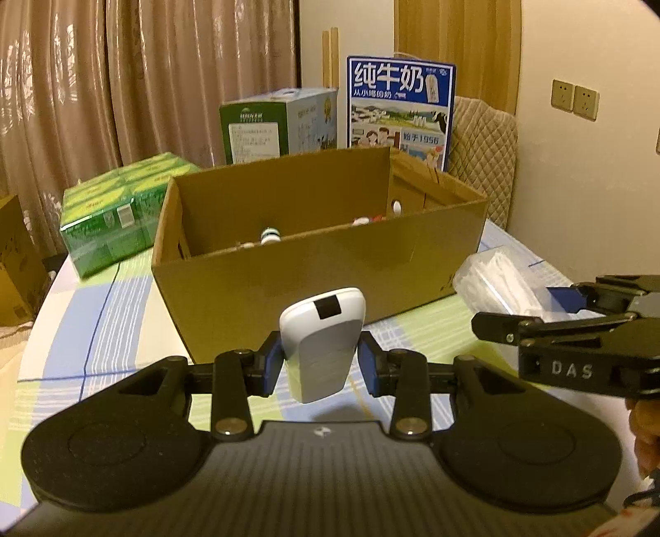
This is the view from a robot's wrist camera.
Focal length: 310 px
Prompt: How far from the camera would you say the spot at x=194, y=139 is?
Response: about 127.3 centimetres

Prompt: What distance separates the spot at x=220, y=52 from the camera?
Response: about 108.1 centimetres

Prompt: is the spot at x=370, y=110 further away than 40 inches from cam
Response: no

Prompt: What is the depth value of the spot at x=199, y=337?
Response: about 25.3 centimetres

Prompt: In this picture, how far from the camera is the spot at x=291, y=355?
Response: about 13.2 centimetres

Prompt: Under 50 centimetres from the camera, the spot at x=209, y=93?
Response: no

